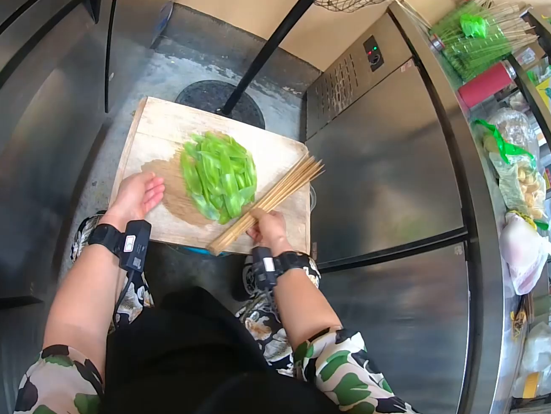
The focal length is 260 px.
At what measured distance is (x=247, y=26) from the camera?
0.968 meters

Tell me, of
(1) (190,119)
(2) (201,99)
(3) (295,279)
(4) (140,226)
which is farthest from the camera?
(2) (201,99)

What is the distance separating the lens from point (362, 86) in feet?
2.922

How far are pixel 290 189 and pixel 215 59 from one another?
3.003 feet

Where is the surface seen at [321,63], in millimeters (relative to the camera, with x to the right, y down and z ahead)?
(242, -727, 1166)

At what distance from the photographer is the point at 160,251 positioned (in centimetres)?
78.1

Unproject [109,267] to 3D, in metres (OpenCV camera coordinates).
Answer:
(-0.211, 0.080, 0.278)

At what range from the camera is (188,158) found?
1.824 feet

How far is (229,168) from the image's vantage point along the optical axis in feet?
1.859

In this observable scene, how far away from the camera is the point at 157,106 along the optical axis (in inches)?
21.60

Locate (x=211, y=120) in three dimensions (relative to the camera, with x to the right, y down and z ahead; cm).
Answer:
(-16.1, -21.9, 61.8)

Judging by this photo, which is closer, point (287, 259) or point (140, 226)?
point (140, 226)

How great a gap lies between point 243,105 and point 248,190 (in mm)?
681

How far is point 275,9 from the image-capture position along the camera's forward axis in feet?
2.819

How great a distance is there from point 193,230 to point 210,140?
0.211 m

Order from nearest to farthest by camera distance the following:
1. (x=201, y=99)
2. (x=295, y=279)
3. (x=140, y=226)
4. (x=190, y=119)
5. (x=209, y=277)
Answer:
1. (x=140, y=226)
2. (x=295, y=279)
3. (x=190, y=119)
4. (x=209, y=277)
5. (x=201, y=99)

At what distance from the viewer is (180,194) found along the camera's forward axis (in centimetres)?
53.0

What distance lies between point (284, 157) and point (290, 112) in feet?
2.522

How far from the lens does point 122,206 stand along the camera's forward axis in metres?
0.338

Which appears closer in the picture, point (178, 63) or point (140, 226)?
point (140, 226)

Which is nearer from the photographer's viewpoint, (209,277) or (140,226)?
(140,226)

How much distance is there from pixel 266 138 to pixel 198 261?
468 millimetres

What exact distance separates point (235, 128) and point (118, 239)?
1.480 feet
